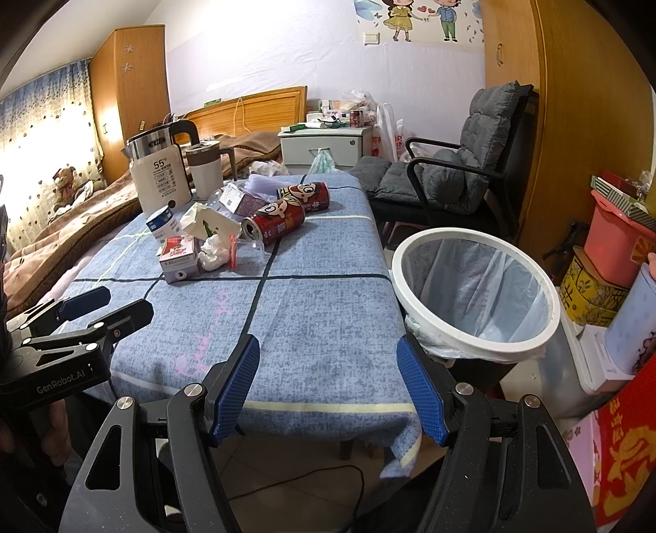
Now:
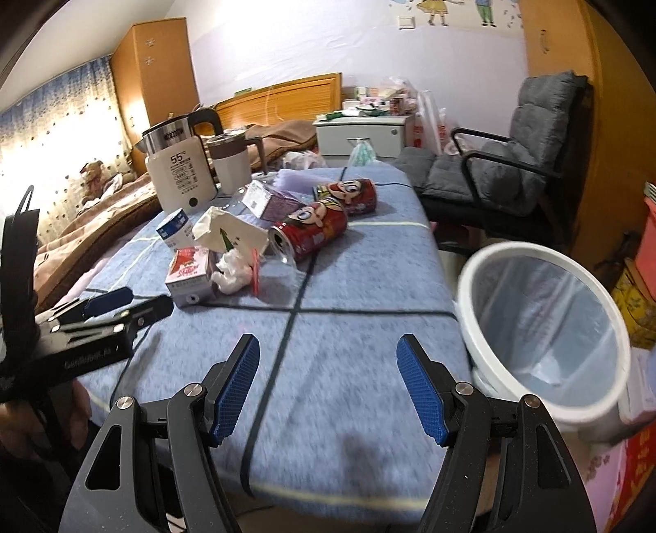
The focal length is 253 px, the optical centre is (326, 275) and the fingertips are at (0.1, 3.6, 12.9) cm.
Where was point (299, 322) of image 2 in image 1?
[267, 285]
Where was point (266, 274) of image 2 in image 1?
[240, 255]
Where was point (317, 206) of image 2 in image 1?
[280, 203]
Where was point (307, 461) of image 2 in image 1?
[276, 375]
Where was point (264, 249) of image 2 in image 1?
[238, 236]
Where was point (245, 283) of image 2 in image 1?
[223, 261]
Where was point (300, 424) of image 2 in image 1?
[269, 351]
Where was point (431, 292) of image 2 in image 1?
[369, 262]
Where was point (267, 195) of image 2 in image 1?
[240, 194]
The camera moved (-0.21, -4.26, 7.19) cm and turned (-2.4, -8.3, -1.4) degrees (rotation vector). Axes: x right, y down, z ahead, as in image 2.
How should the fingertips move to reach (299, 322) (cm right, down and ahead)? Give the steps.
Match in image 1: (267, 285)
Lens distortion: small
Without the rotation = (267, 285) rotated by (2.4, 8.3, 1.4) degrees = (305, 273)
Disparity in y = 273 - 322 = -49 px
Pixels from centre = 273 - 275 = -2 px
Depth = (focal length * move down - pixels from centre * move ahead) / disparity = (253 * (-4.26) - (-2) * 7.19) / (-49) = (-1077.78 - (-14.38)) / (-49) = -1063.4 / (-49) = 21.7 cm
Right of the camera = (x - centre x) * depth / focal length = (299 - 326) * 21.7 / 253 = -2.3 cm
Down from the camera = (y - centre y) * depth / focal length = (322 - 275) * 21.7 / 253 = 4.0 cm
Offset = (right, down, depth) - fingertips = (-2.3, 4.0, 21.7) - (0.1, 3.6, 12.9) = (-2.4, 0.4, 8.8) cm
Between the fingers? no
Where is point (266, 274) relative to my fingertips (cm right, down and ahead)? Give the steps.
Match in image 1: (240, 255)
Lens distortion: small
Without the rotation = (240, 255) rotated by (2.4, 8.3, 1.4) degrees = (280, 244)
Disparity in y = 244 - 274 = -30 px
Pixels from centre = 244 - 275 = -31 px
Depth = (focal length * move down - pixels from centre * move ahead) / disparity = (253 * (-4.26) - (-31) * 7.19) / (-30) = (-1077.78 - (-222.89)) / (-30) = -854.89 / (-30) = 28.5 cm
Right of the camera = (x - centre x) * depth / focal length = (266 - 326) * 28.5 / 253 = -6.8 cm
Down from the camera = (y - centre y) * depth / focal length = (274 - 275) * 28.5 / 253 = -0.1 cm
Offset = (right, down, depth) - fingertips = (-6.8, -0.1, 28.5) - (0.1, 3.6, 12.9) = (-6.9, -3.7, 15.6) cm
Between the fingers? no
